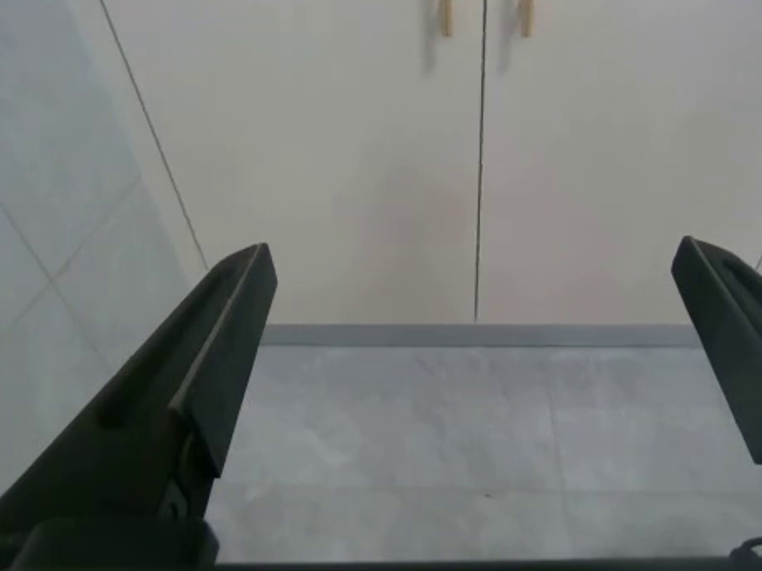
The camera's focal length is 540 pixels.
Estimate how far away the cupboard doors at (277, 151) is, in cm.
65.6
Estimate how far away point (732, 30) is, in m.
0.56
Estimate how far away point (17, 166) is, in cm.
50.0
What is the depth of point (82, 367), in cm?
58.6
